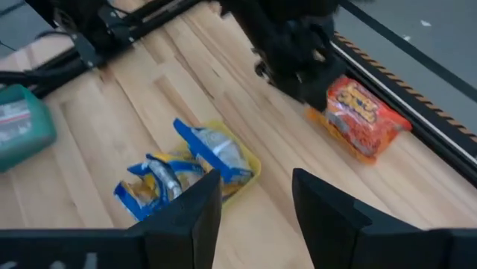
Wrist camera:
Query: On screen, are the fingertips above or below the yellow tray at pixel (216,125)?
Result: below
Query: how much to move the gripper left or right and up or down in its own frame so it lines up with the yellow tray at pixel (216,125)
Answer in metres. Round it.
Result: left 0.04m / down 0.07m
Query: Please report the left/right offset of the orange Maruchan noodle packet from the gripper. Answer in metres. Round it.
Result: right 0.20m
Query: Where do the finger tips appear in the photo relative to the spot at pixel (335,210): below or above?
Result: above
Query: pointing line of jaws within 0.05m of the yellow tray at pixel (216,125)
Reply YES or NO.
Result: NO
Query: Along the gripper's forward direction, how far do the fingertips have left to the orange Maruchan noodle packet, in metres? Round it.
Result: approximately 0.30m
